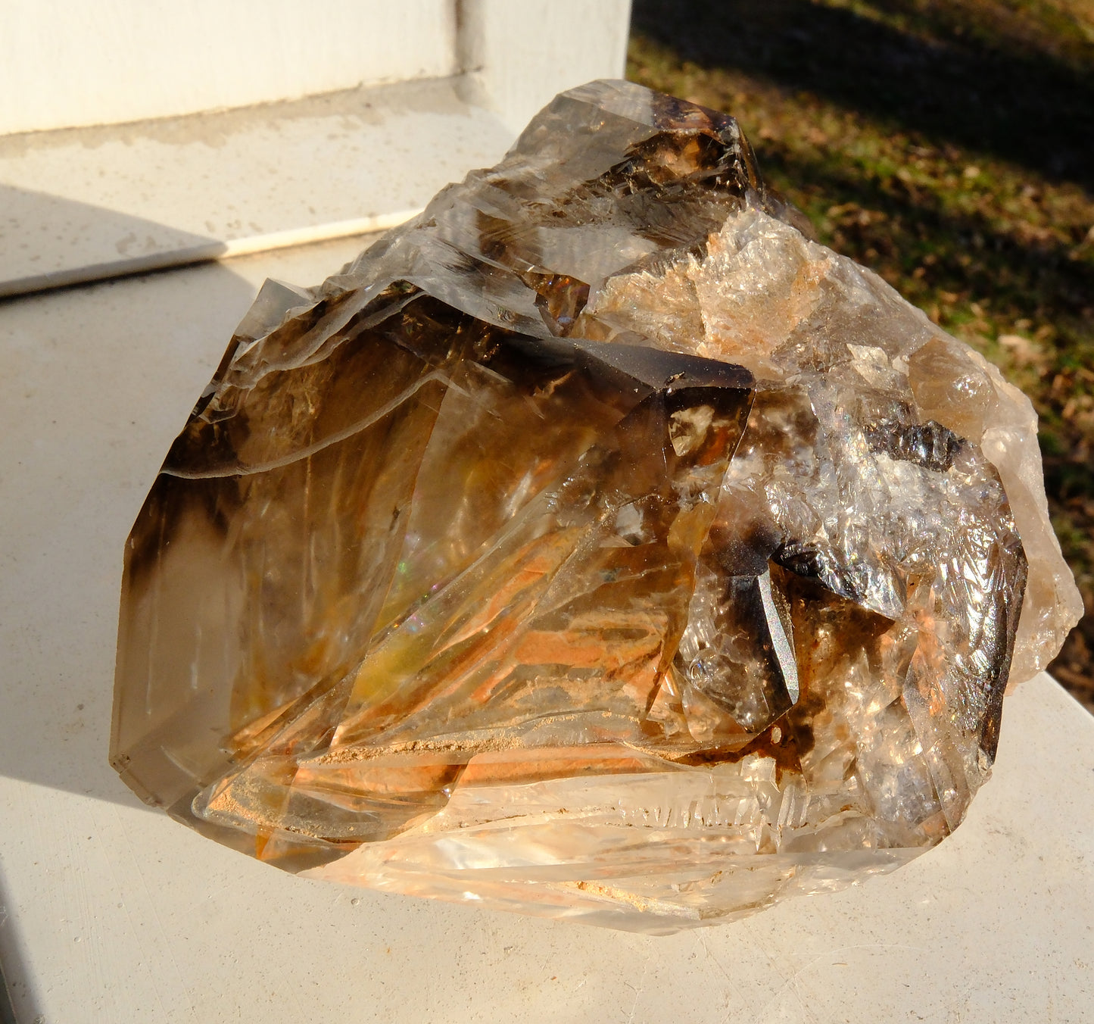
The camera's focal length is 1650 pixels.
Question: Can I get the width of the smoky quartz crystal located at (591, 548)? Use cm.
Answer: 14.5cm

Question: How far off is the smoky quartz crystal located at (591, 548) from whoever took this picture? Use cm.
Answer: 24.4cm

